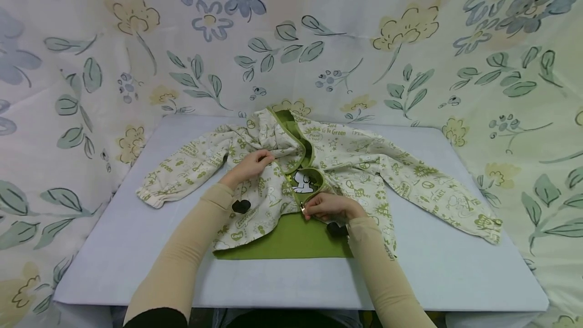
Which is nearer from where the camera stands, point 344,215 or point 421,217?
point 344,215

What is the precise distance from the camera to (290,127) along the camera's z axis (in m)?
0.68

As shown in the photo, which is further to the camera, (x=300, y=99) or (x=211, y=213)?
(x=300, y=99)

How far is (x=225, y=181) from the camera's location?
17.96 inches

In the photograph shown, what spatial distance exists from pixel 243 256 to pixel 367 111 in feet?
2.02

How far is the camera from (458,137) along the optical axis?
2.297 feet

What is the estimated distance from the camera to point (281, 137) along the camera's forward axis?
0.57 metres

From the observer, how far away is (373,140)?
0.62 metres

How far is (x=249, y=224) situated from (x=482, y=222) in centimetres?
57.2

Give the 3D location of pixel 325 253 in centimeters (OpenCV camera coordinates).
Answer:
(7.6, 22.8, 48.6)

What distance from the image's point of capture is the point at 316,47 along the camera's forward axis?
1.781 feet

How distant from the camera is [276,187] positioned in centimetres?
50.0

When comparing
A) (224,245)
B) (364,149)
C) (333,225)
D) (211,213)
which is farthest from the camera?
(364,149)

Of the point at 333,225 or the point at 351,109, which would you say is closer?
the point at 333,225

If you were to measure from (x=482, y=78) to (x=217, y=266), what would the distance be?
0.88 metres

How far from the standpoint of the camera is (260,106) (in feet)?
2.32

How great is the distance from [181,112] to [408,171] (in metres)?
0.78

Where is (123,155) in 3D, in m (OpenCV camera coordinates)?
(-0.459, -0.027, 0.581)

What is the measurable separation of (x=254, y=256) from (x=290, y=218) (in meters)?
0.12

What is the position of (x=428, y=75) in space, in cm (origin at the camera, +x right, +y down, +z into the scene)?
(37.3, -27.0, 58.5)

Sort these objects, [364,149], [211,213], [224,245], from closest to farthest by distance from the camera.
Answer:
[211,213], [224,245], [364,149]

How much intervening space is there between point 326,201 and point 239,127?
0.37 metres

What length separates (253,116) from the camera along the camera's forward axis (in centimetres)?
60.8
